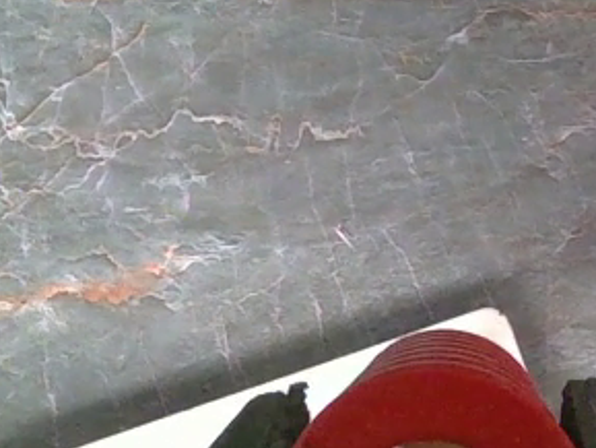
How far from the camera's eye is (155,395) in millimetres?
200

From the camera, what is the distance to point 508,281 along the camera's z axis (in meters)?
0.188

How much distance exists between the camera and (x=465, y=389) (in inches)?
3.06

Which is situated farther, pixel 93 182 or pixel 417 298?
pixel 93 182

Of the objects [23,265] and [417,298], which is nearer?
[417,298]

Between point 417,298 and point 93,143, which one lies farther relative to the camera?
point 93,143

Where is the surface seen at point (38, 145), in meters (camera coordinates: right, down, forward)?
(-0.066, -0.021, 0.217)

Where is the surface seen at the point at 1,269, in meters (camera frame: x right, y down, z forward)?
(-0.073, 0.011, 0.213)

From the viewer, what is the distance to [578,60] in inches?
7.56

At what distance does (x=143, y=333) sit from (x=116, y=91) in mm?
62

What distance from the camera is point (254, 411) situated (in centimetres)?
8.6

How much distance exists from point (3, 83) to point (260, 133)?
2.83 inches

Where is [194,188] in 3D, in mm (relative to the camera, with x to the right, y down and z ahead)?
(-25, -9, 206)

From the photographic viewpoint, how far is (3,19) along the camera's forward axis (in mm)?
224

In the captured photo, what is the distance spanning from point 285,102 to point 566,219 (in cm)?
7.6

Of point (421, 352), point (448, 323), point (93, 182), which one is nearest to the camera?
point (421, 352)

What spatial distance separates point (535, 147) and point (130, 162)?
102 mm

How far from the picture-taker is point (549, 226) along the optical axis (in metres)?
0.188

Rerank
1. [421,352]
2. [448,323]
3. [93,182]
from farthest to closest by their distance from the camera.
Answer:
[93,182] > [448,323] > [421,352]

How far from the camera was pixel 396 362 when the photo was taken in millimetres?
86

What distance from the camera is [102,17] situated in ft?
0.718

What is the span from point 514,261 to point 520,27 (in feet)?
0.196
